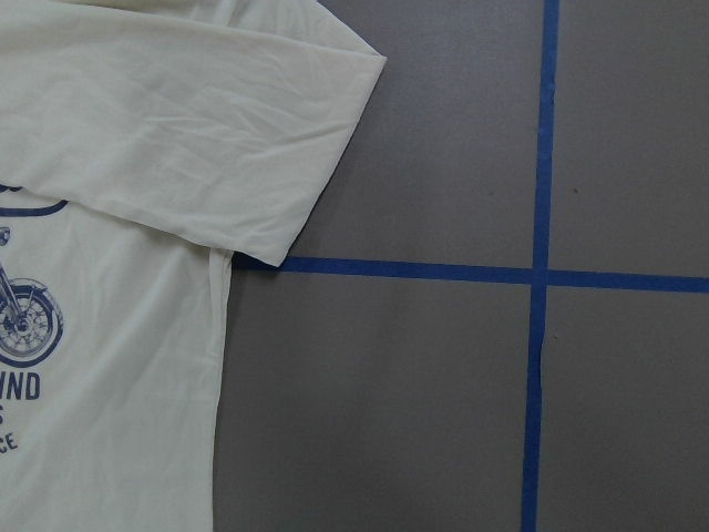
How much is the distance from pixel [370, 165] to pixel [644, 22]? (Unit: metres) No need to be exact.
0.21 m
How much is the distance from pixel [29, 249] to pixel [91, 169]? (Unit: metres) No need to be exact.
0.06 m
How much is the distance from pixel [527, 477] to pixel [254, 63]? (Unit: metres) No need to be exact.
0.32 m
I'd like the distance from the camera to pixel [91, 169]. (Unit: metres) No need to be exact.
0.32 m
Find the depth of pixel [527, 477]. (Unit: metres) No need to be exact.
0.32 m
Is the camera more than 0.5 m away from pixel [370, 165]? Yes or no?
No
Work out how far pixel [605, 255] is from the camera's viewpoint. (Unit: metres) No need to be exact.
0.33 m
